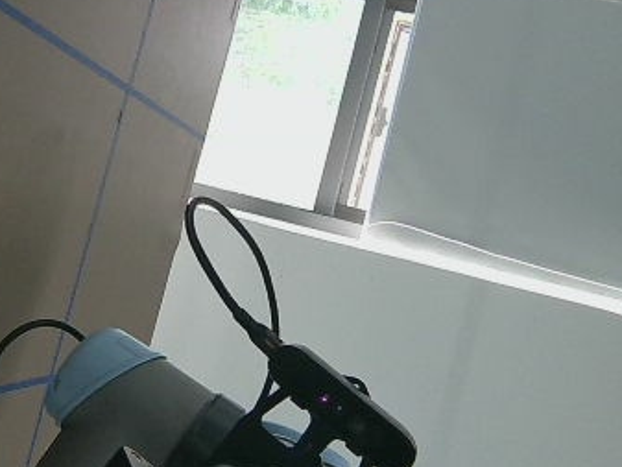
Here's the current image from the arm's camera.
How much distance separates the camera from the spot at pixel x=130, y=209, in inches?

~48.1 in

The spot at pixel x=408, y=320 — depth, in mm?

~2552 mm

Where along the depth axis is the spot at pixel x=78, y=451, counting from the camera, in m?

~0.544 m

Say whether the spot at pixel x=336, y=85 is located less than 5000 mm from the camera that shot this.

Yes

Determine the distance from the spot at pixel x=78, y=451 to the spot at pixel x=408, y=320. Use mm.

~2055 mm

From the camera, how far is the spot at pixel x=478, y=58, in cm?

~255.1 cm

